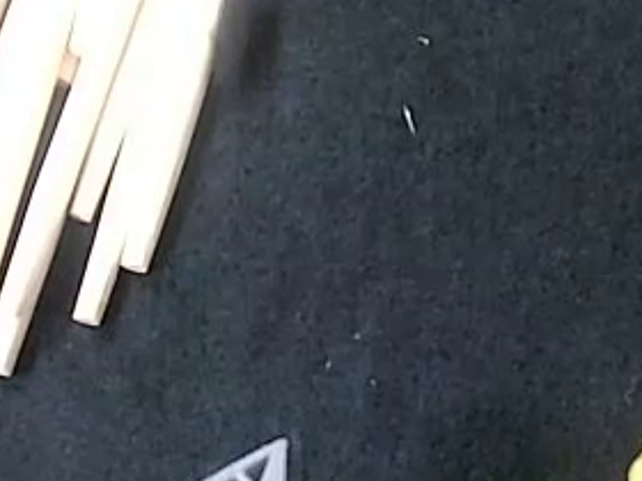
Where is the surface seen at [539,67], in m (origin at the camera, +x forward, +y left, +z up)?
(0.174, -0.036, 0.029)

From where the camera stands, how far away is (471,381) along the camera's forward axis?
0.518ft

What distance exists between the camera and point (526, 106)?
0.172 m

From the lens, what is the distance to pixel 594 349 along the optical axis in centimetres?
15.6

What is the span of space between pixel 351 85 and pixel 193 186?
0.032 meters

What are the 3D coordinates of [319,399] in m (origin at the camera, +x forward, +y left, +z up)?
(0.161, 0.000, -0.025)

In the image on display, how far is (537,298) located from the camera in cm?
16.0

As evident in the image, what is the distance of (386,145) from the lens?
0.571 ft

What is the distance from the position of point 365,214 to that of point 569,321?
0.037 metres

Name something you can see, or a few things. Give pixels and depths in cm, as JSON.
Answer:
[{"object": "wooden chopsticks", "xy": [30, 24], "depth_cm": 19.2}]

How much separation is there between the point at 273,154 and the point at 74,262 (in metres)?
0.038

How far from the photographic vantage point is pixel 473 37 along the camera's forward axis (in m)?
0.178

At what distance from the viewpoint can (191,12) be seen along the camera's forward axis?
0.187 m

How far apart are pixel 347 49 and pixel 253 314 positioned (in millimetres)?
49

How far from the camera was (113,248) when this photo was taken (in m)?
0.174
